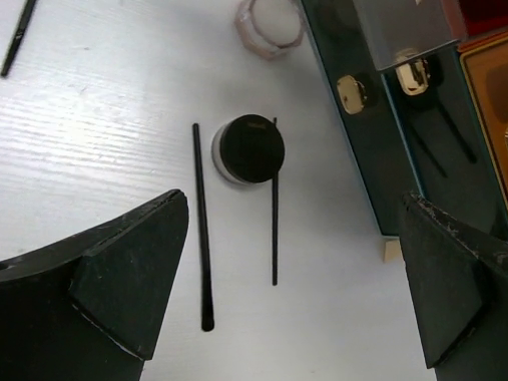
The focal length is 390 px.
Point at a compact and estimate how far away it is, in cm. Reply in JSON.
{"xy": [248, 151], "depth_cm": 34.6}
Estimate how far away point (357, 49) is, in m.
0.39
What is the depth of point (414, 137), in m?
0.37
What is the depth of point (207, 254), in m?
0.34
